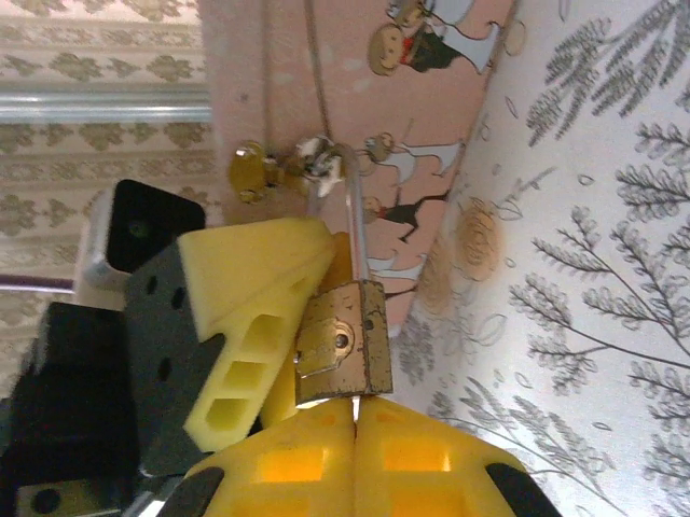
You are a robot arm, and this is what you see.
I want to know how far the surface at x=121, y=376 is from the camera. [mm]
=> 129 mm
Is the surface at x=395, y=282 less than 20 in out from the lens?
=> yes
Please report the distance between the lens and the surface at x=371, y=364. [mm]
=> 91 mm
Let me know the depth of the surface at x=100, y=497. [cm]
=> 11.1 cm
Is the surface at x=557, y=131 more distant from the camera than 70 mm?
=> yes
